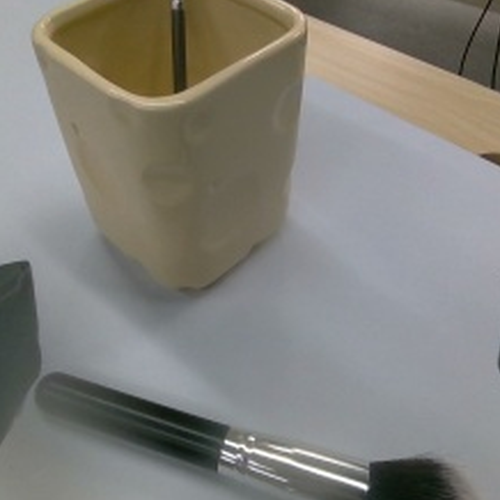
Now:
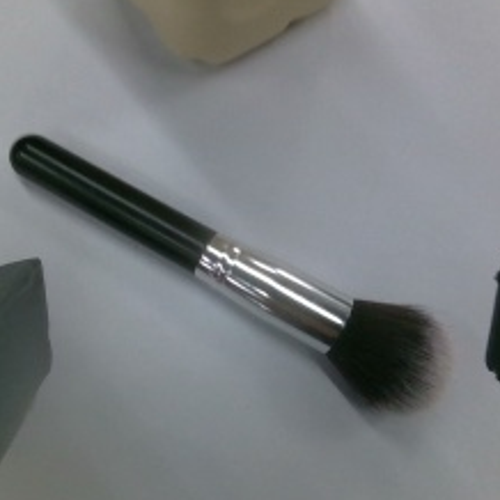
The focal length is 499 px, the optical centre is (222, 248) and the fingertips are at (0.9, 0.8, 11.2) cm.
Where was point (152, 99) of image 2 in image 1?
[150, 326]
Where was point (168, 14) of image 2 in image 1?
[157, 255]
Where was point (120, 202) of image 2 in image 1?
[138, 416]
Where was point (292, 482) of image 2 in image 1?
out of view
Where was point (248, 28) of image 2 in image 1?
[221, 254]
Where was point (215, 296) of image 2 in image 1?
[239, 490]
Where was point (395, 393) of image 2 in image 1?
out of view
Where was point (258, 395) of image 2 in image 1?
out of view
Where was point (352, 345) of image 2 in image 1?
out of view
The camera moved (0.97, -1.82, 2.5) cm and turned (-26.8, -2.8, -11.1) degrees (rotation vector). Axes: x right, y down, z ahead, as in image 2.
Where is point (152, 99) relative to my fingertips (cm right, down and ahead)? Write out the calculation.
In image 1: (150, 326)
Lens distortion: small
Without the rotation = (150, 326) rotated by (26.8, 2.8, 11.1) degrees = (182, 74)
Parallax in x = 182 - 152 = 30 px
Pixels from centre = 182 - 222 = -40 px
Depth = (focal length × move right - pixels from centre × move ahead) / parallax = (499 × 0.97 - (-40) × 2.5) / 30 = (484.03 - (-100)) / 30 = 584.03 / 30 = 19.5 cm
Right of the camera = (x - centre x) × depth / focal length = (152 - 222) × 19.5 / 499 = -2.7 cm
Down from the camera = (y - centre y) × depth / focal length = (99 - 248) × 19.5 / 499 = -5.8 cm
Offset = (right, down, depth) - fingertips = (-2.7, -5.8, 19.5) - (0.9, 0.8, 11.2) = (-3.6, -6.6, 8.3) cm
Would the fingertips close on that exact spot? no
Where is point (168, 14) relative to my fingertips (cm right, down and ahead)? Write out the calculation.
In image 1: (157, 255)
Lens distortion: small
Without the rotation = (157, 255) rotated by (26.8, 2.8, 11.1) degrees = (200, -6)
Parallax in x = 200 - 168 = 32 px
Pixels from centre = 200 - 222 = -22 px
Depth = (focal length × move right - pixels from centre × move ahead) / parallax = (499 × 0.97 - (-22) × 2.5) / 32 = (484.03 - (-55)) / 32 = 539.03 / 32 = 16.8 cm
Right of the camera = (x - centre x) × depth / focal length = (168 - 222) × 16.8 / 499 = -1.8 cm
Down from the camera = (y - centre y) × depth / focal length = (14 - 248) × 16.8 / 499 = -7.9 cm
Offset = (right, down, depth) - fingertips = (-1.8, -7.9, 16.8) - (0.9, 0.8, 11.2) = (-2.7, -8.7, 5.6) cm
Would the fingertips close on that exact spot? no
